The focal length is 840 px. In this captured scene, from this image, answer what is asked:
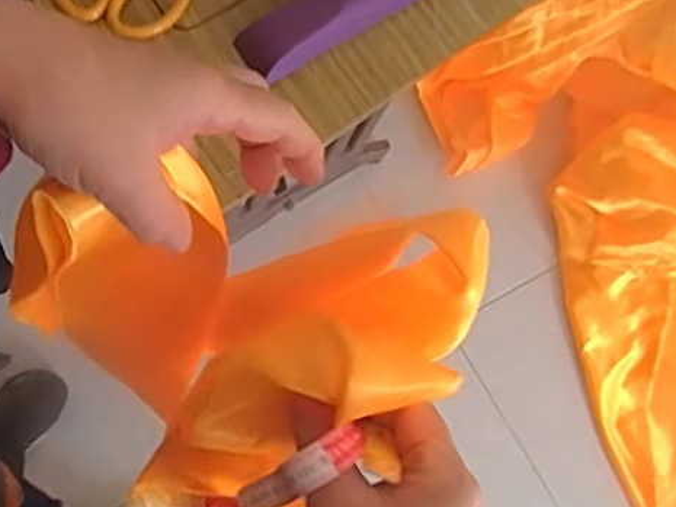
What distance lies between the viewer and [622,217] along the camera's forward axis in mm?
1330

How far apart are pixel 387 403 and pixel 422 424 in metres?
0.02

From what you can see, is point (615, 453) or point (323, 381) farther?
point (615, 453)

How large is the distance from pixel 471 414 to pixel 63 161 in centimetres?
111.6

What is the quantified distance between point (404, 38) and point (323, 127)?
3.60 inches

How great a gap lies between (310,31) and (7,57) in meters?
0.35

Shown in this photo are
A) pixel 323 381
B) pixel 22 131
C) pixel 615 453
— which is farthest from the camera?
pixel 615 453

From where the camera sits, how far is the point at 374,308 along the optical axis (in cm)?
34.2

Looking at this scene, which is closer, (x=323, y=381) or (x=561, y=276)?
(x=323, y=381)

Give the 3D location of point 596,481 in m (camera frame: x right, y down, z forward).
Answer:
(0.379, 0.342, 1.345)

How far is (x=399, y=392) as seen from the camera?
336mm

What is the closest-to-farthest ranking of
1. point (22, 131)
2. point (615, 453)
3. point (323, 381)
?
1. point (22, 131)
2. point (323, 381)
3. point (615, 453)

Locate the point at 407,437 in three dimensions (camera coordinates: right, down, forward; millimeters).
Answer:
(26, 74, 349)

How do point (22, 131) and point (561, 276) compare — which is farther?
point (561, 276)

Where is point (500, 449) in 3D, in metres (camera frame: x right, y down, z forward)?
(0.238, 0.296, 1.334)

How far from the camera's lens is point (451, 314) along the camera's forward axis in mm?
333

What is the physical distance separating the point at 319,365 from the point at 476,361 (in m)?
1.04

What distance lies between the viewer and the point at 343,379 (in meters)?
0.34

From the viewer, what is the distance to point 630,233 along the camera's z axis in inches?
52.85

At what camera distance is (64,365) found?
1.18m

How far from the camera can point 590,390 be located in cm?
135.0

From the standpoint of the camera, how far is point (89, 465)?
118.0 centimetres

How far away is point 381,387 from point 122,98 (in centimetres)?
15.1
